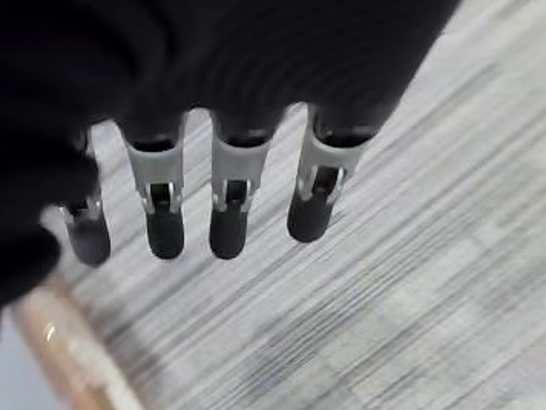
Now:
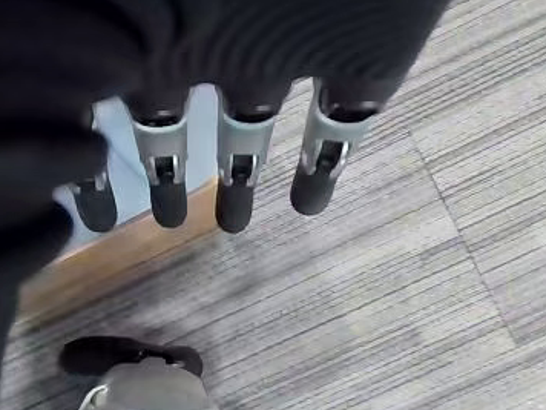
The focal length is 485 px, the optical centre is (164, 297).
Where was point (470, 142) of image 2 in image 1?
[375, 350]
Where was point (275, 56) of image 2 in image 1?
on the gripper
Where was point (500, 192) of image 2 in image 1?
[426, 397]
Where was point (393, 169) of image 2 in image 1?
[305, 392]
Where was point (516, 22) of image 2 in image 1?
[384, 230]
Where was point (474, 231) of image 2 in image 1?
out of view
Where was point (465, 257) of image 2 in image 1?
out of view
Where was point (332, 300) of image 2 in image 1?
out of view
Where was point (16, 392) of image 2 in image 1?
out of view
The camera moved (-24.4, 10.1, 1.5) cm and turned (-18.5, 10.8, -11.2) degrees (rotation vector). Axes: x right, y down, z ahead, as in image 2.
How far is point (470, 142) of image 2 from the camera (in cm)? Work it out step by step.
In image 1: (375, 350)
Lens distortion: small
Corrected for the turn = (375, 350) rotated by (18.5, -10.8, 11.2) degrees = (276, 223)
Disparity in x = 276 - 470 = -194 px
Pixels from centre = 276 - 164 = 112 px
Depth = (focal length * move right - pixels from centre * move ahead) / disparity = (485 * (-24.4) - 112 * 1.5) / (-194) = (-11834 - 168) / (-194) = -12002 / (-194) = 61.9 cm
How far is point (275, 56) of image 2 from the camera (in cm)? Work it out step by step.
In image 1: it moves with the camera, so can't triangulate
Estimated depth ≈ 8.5 cm
